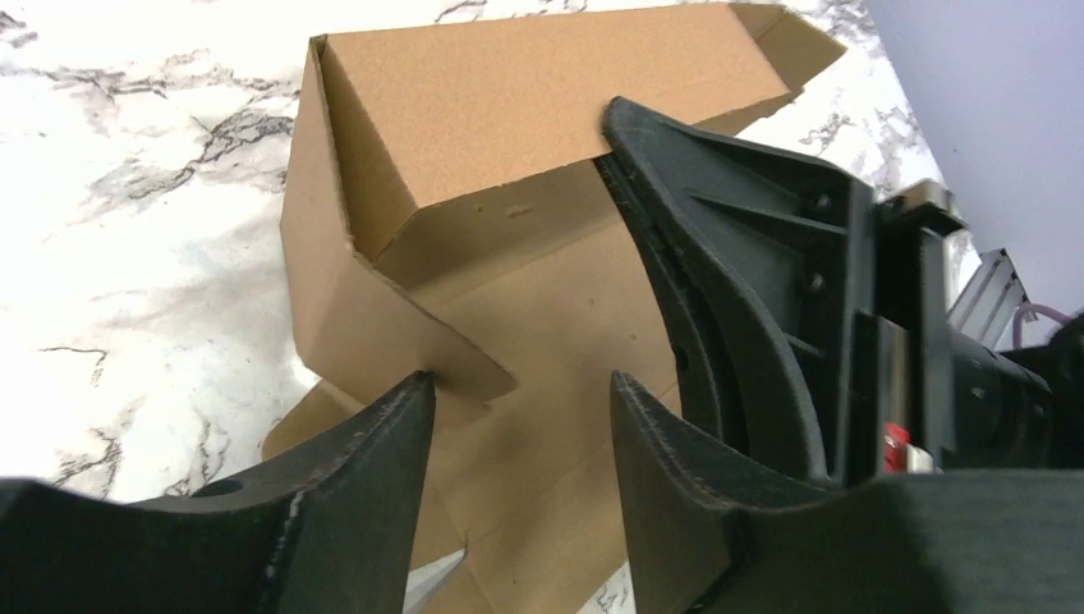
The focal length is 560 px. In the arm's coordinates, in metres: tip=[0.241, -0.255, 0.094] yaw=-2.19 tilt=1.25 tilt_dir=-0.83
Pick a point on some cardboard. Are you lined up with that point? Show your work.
Cardboard: at (487, 114)
Spot straight below the gripper: (490, 393)
Gap right in the picture ~ -0.020 m
Gap up in the picture ~ 0.067 m
Picture right, in the arm's axes = (cos(yaw), sin(yaw)) = (cos(-2.19), sin(-2.19)) = (-0.580, -0.814)
Picture up, in the arm's axes = (-sin(yaw), cos(yaw)) = (0.814, -0.580)
Move = gap right * picture right + gap up * picture up = -0.020 * (-0.580, -0.814) + 0.067 * (0.814, -0.580) = (0.066, -0.023) m
Target = tip + move = (0.241, -0.255) + (0.066, -0.023) = (0.307, -0.278) m
Distance to move = sqrt(0.066**2 + (-0.023)**2) = 0.070 m
Lined up (within 0.02 m)? 0.070 >= 0.02, so no
